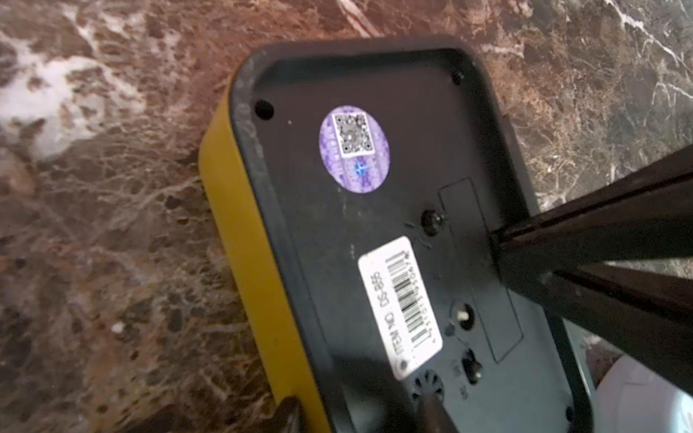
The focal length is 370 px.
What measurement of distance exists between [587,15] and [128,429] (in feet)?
1.252

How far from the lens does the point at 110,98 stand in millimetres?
105

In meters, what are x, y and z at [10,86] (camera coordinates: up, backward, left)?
(0.031, -0.094, 0.085)

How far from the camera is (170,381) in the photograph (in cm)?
10.2

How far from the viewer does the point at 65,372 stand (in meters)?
0.092

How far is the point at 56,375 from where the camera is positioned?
0.297 ft

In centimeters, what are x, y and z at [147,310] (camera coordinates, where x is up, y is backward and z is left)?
(-2.4, -10.2, 5.4)

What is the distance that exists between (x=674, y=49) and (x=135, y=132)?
1.806 feet

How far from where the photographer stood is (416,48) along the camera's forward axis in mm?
117

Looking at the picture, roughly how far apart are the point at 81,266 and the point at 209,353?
1.55 inches

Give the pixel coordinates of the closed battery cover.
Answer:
[479,273]

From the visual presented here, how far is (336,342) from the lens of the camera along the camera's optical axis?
0.090m

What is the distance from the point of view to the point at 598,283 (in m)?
0.114

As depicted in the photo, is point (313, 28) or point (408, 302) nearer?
point (408, 302)

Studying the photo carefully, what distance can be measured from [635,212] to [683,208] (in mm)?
10

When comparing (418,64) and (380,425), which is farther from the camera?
(418,64)

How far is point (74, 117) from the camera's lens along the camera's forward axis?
100 mm

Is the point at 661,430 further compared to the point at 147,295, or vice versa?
the point at 661,430
